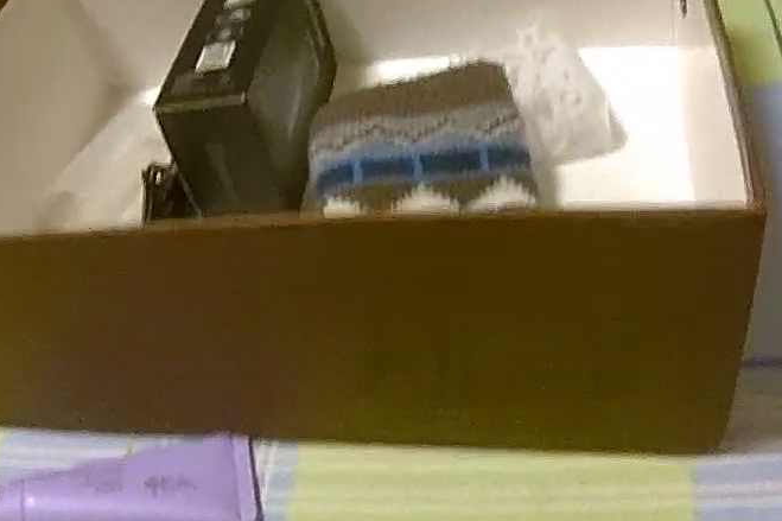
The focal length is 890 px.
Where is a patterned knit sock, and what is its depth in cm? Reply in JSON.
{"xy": [438, 140], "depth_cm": 35.7}
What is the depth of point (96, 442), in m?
0.376
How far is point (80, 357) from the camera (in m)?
0.326
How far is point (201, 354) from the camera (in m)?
0.307
